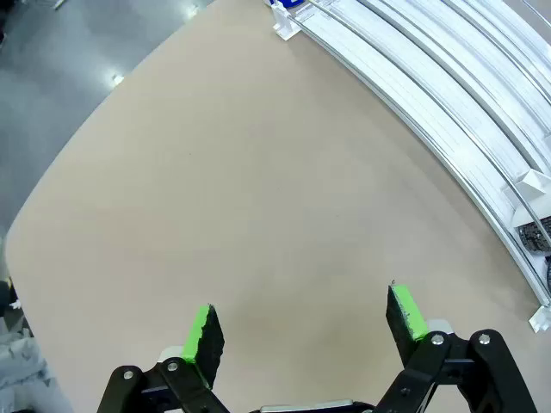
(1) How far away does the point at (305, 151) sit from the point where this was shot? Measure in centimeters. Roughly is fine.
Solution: ~26 cm.
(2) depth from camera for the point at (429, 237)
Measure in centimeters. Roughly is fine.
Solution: ~23 cm.
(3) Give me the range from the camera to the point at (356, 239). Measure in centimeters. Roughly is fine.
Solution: ~24 cm.
